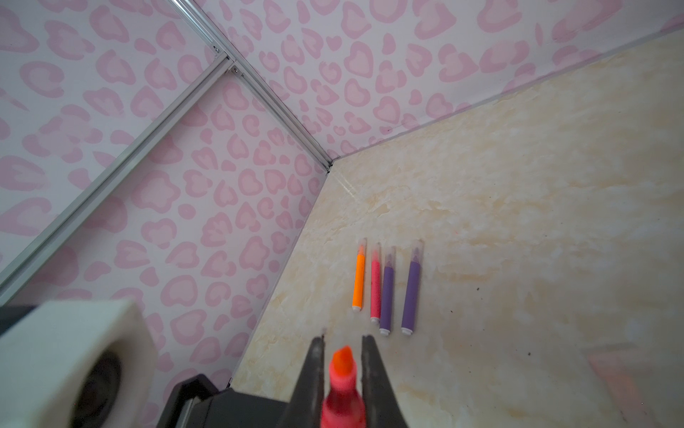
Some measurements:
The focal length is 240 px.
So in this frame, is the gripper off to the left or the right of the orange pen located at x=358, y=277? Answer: Left
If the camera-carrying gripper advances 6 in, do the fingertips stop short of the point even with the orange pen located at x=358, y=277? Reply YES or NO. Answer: YES
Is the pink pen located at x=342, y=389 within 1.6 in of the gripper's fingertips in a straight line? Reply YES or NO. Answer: YES
